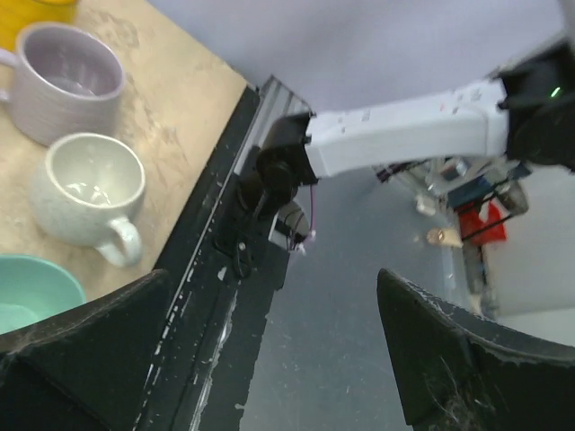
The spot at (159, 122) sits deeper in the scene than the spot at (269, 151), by 79 mm.
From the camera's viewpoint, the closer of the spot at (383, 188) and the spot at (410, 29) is the spot at (410, 29).
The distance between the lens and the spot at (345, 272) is 565 mm.
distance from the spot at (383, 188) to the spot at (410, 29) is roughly 310 mm
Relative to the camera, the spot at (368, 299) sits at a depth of 570 mm.
